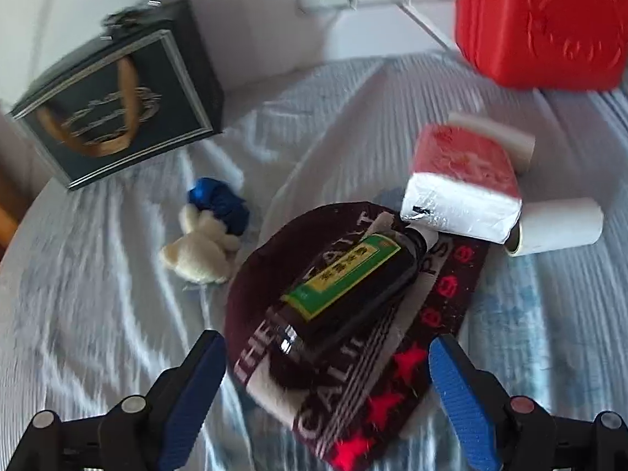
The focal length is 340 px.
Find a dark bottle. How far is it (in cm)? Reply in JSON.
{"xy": [336, 302], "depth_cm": 20.3}
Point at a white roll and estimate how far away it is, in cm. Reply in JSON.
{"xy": [568, 222], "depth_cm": 22.7}
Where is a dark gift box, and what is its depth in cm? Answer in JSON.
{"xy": [137, 92], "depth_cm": 32.0}
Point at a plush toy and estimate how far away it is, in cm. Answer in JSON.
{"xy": [198, 256], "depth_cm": 26.7}
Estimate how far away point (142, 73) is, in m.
0.30
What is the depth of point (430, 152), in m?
0.24
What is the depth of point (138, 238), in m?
0.33
